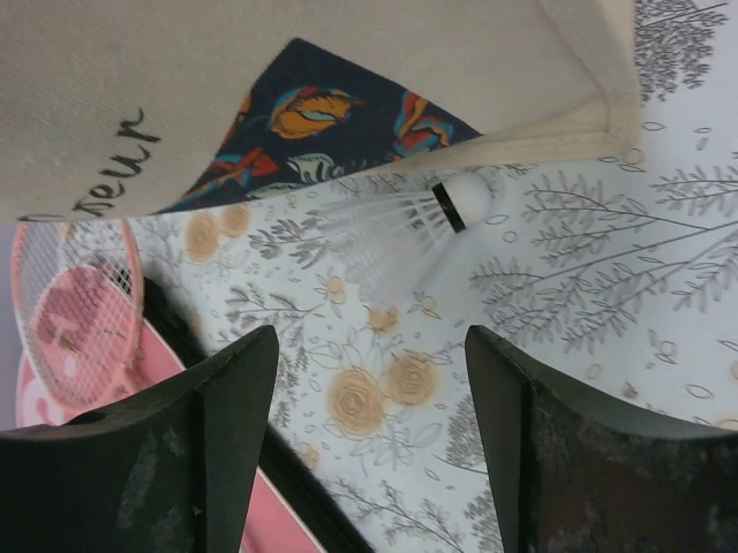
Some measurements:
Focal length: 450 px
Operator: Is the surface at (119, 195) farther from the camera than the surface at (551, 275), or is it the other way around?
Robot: The surface at (551, 275).
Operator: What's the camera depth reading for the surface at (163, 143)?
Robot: 11.1 centimeters.
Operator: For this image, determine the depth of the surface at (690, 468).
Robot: 4.6 centimeters.
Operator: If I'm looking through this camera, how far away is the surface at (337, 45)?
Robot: 11.3 centimeters.
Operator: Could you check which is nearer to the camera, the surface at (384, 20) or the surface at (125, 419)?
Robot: The surface at (125, 419).
